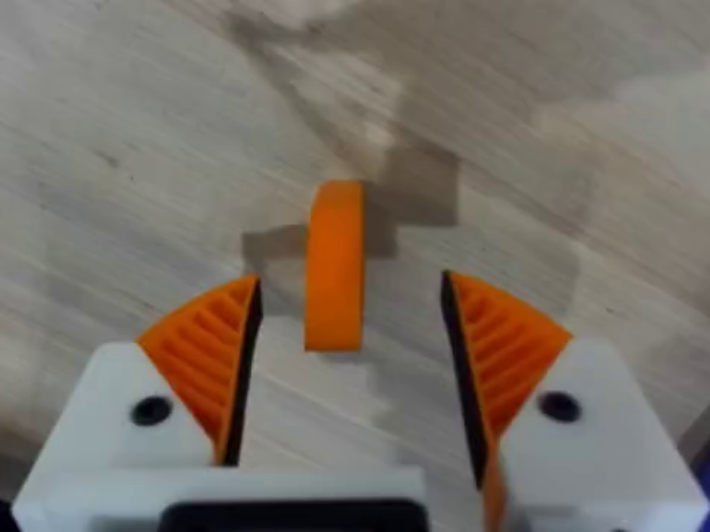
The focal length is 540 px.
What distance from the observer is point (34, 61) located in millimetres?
234

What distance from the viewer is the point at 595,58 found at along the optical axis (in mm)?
228

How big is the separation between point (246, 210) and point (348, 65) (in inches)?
3.23

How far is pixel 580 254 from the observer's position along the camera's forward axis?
26.2 cm

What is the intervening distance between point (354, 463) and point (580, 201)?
189 millimetres

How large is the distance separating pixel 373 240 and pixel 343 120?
5.9cm

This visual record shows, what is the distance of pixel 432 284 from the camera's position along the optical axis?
0.27 m

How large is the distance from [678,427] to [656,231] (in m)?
0.12

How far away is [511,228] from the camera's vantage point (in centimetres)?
25.8

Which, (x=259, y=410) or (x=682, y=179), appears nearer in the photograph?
(x=682, y=179)

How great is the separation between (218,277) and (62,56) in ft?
0.40

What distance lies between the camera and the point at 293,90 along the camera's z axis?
23.6 cm

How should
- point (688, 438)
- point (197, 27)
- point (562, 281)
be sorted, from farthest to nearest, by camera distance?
point (688, 438)
point (562, 281)
point (197, 27)

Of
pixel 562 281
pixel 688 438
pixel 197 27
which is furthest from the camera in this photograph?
pixel 688 438

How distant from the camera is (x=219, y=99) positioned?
0.783 ft

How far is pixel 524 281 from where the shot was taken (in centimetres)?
26.8

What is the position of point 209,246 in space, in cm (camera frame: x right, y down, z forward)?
(-7.2, -1.0, 26.6)

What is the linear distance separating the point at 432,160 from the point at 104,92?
15.1 cm

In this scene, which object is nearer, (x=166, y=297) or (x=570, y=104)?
(x=570, y=104)

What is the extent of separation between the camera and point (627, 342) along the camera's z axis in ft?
0.92

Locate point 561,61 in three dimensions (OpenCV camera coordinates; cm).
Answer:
(8.7, -8.6, 22.9)

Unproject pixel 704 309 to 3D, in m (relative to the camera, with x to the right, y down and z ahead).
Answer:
(0.172, 0.021, 0.271)
